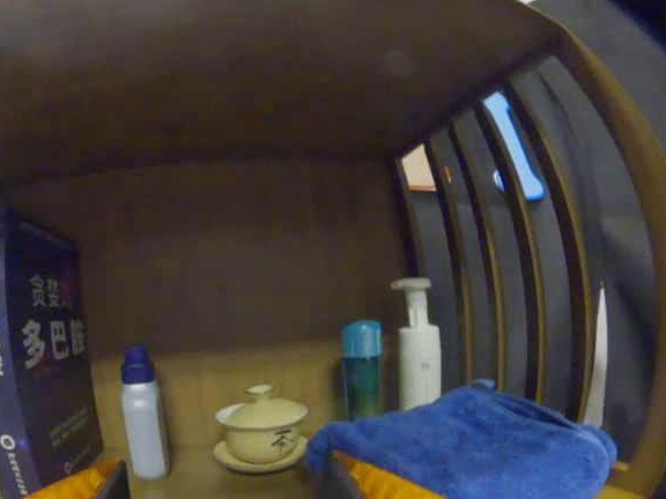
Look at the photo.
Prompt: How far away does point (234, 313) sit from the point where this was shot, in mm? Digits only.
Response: 387

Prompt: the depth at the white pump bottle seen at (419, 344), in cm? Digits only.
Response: 36.6

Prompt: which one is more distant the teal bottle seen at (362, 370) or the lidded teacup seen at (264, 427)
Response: teal bottle

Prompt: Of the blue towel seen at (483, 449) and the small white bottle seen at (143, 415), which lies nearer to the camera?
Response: blue towel

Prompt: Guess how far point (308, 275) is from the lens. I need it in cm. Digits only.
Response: 42.6

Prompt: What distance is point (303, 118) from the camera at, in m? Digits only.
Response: 0.357

